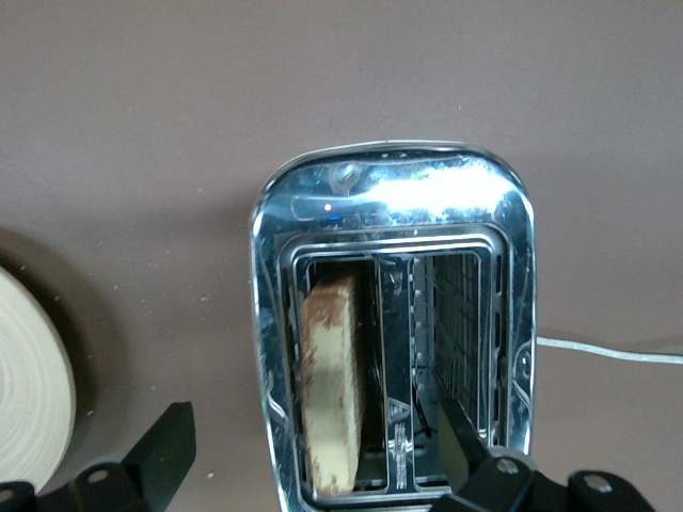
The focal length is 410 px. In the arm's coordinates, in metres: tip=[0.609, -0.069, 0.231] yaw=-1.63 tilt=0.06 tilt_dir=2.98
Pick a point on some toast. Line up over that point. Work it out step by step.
Toast: pixel (333, 384)
Where the gripper would land: (319, 385)
Gap right in the picture ≈ 0.006 m
Gap up in the picture ≈ 0.000 m
Picture right, in the arm's axes = (cos(yaw), sin(yaw)) = (cos(-1.63), sin(-1.63)) = (-0.059, -0.998)
Picture up, in the arm's axes = (-sin(yaw), cos(yaw)) = (0.998, -0.059)
Move = gap right * picture right + gap up * picture up = 0.006 * (-0.059, -0.998) + 0.000 * (0.998, -0.059) = (0.000, -0.006) m
Goal = tip + move = (0.609, -0.069) + (0.000, -0.006) = (0.609, -0.075) m
Distance to move = sqrt(0.000^2 + (-0.006)^2) = 0.006 m
Already lined up (within 0.02 m)? 0.006 < 0.02, so yes
